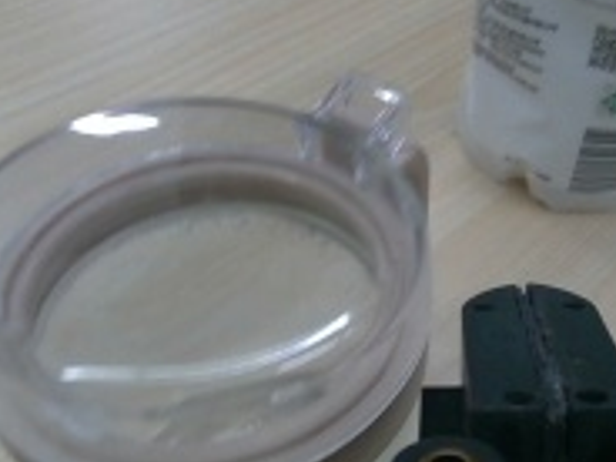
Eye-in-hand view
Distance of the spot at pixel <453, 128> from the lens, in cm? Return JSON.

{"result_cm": 31}

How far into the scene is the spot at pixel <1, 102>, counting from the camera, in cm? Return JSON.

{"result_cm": 33}

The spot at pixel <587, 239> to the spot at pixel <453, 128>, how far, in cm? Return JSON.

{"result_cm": 8}

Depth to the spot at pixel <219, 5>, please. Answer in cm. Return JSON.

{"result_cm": 38}

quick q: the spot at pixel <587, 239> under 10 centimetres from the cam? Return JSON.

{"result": false}

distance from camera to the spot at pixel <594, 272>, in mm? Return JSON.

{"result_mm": 250}

